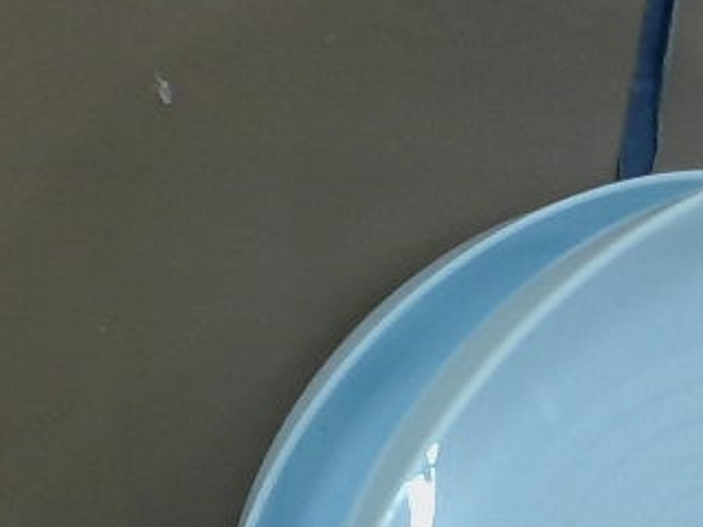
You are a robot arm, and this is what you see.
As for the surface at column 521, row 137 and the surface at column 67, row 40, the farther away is the surface at column 521, row 137.
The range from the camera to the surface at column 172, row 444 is 195 mm.
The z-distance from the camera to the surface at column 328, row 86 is 192 mm.
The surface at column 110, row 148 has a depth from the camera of 178 mm.
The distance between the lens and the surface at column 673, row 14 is 218 mm.
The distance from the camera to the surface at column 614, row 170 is 221 mm.
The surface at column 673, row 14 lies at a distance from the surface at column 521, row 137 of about 40 mm.
